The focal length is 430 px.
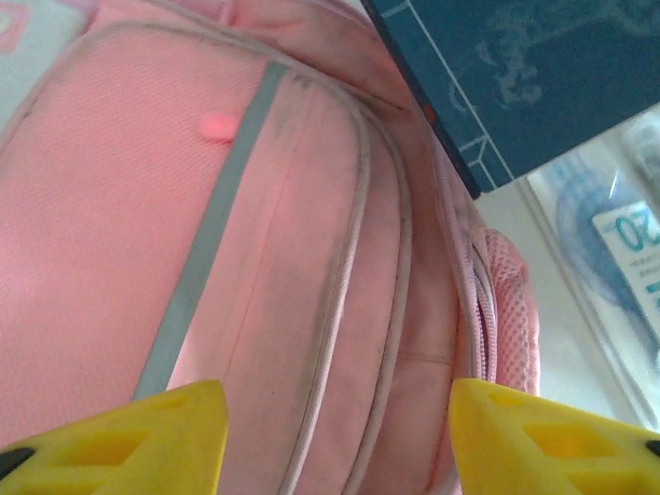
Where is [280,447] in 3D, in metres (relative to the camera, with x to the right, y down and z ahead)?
(-0.016, 0.067, 0.142)

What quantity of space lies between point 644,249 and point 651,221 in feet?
0.079

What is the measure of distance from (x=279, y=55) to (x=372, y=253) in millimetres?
109

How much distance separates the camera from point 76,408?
5.68 inches

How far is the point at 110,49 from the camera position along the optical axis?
0.647ft

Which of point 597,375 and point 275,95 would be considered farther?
point 597,375

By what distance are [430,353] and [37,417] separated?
14.5 cm

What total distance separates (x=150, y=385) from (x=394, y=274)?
0.329 ft

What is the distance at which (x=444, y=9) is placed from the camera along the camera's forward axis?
0.420 feet

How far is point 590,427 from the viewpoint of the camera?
6.9 cm

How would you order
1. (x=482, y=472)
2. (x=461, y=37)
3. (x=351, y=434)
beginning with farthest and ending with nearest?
(x=351, y=434), (x=461, y=37), (x=482, y=472)

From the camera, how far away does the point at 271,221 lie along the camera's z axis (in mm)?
168

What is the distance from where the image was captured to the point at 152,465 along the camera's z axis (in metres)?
0.061

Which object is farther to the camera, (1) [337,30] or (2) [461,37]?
(1) [337,30]

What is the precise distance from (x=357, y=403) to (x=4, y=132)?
19.0cm

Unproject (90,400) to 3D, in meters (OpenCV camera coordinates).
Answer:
(-0.082, 0.053, 0.145)

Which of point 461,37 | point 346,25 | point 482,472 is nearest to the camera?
point 482,472

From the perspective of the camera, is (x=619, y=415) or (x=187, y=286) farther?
(x=619, y=415)

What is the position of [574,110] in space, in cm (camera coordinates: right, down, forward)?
(6.9, -3.9, 11.8)

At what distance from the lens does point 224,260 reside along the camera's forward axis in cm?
16.1

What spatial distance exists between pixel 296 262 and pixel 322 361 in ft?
0.126

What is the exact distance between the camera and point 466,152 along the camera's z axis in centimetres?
12.6

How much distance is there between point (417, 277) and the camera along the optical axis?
7.16 inches
